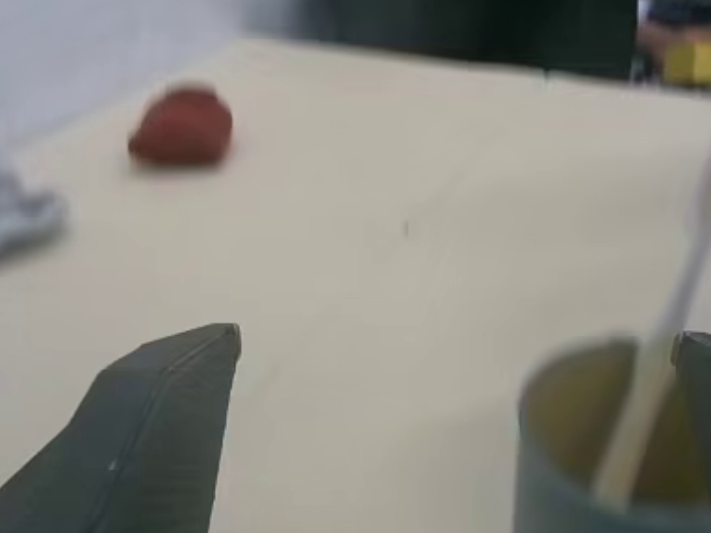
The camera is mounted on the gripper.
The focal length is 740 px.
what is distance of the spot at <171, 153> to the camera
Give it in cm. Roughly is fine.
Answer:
66 centimetres
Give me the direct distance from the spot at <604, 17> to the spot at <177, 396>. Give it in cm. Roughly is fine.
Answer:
96 centimetres
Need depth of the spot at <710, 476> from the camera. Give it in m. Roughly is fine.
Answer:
0.09 metres
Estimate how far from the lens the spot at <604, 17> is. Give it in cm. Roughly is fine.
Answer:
91 centimetres
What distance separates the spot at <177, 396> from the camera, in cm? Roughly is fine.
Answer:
8 centimetres
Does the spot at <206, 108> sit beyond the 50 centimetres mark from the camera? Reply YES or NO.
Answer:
YES
